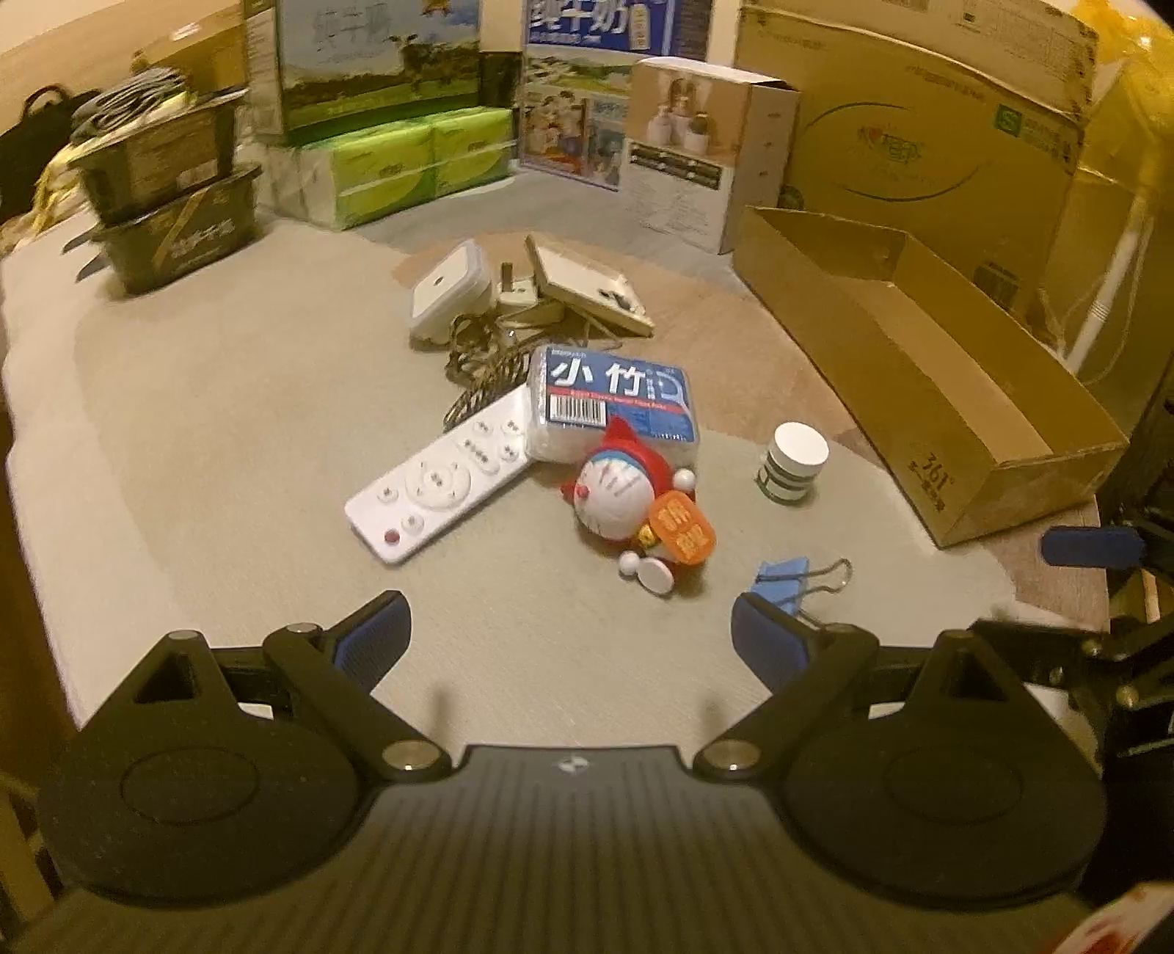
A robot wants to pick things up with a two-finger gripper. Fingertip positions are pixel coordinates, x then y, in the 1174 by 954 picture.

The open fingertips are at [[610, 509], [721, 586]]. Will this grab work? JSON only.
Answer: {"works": false, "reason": "finger_hits_object"}

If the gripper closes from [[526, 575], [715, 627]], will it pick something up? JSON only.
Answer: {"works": false, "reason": "misses"}

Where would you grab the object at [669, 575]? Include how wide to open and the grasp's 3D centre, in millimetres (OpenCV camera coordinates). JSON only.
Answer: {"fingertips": [[545, 501], [732, 550]], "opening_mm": 86, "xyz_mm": [29, 27, 239]}

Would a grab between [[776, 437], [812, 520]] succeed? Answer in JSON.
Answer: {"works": true}

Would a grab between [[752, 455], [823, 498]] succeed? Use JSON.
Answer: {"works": true}

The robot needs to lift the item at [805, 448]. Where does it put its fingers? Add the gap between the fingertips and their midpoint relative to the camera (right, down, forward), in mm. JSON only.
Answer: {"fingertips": [[745, 454], [828, 498]], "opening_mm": 52, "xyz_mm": [115, 6, 277]}

